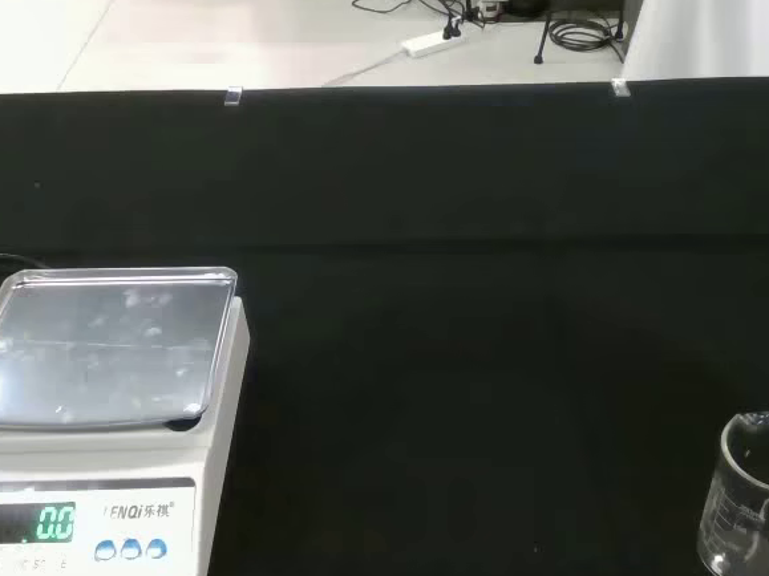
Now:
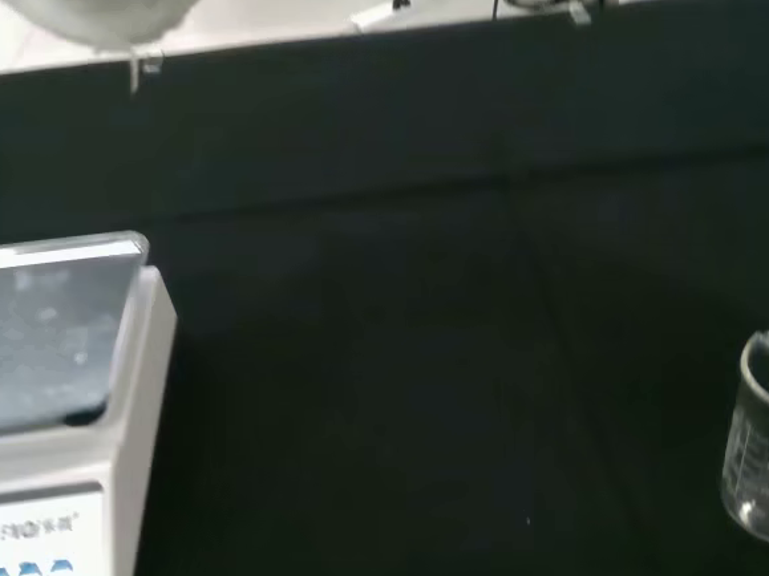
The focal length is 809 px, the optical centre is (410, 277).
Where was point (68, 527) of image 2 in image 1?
[165, 513]
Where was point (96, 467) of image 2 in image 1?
[190, 467]
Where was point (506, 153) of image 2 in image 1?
[543, 217]
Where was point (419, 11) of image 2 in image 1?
[467, 41]
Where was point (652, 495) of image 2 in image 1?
[640, 538]
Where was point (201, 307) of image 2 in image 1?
[269, 332]
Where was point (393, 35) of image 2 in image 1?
[451, 93]
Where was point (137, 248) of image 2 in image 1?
[228, 280]
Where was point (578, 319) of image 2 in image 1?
[593, 377]
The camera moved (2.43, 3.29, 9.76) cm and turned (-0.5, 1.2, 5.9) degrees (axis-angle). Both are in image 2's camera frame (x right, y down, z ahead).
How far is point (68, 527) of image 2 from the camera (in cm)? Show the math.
Match in image 1: (165, 513)
Lens distortion: small
Corrected for the turn = (165, 513) rotated by (0.5, -1.2, -5.9) degrees = (172, 532)
Parallax in x = 172 - 68 = 104 px
Pixels from centre = 172 - 410 = -238 px
Depth = (focal length × move right - pixels from centre × move ahead) / parallax = (809 × 2.43 - (-238) × 9.76) / 104 = (1965.87 - (-2322.88)) / 104 = 4288.75 / 104 = 41.2 cm
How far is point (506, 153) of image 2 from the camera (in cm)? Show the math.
Match in image 1: (543, 217)
Lens distortion: small
Corrected for the turn = (543, 217) rotated by (0.5, -1.2, -5.9) degrees = (519, 198)
Parallax in y = 198 - 153 = 45 px
Pixels from centre = 198 - 277 = -79 px
Depth = (focal length × move down - pixels from centre × move ahead) / parallax = (809 × 3.29 - (-79) × 9.76) / 45 = (2661.61 - (-771.04)) / 45 = 3432.65 / 45 = 76.3 cm
